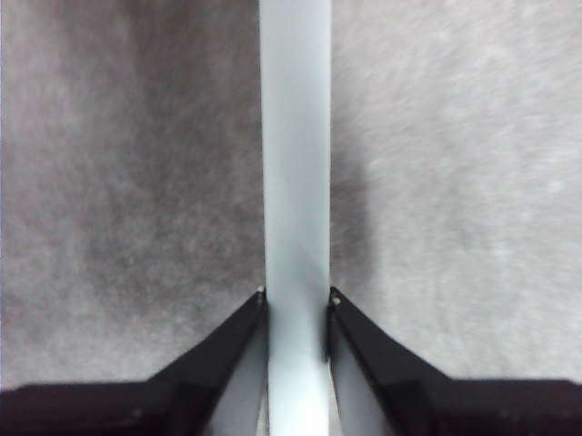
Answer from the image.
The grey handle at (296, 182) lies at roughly 11.1 cm from the camera.
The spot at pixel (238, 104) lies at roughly 14.7 cm from the camera.
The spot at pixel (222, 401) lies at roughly 8.0 cm from the camera.
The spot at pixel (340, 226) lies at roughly 15.2 cm from the camera.
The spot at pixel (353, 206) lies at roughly 15.4 cm from the camera.
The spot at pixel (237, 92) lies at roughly 14.7 cm from the camera.
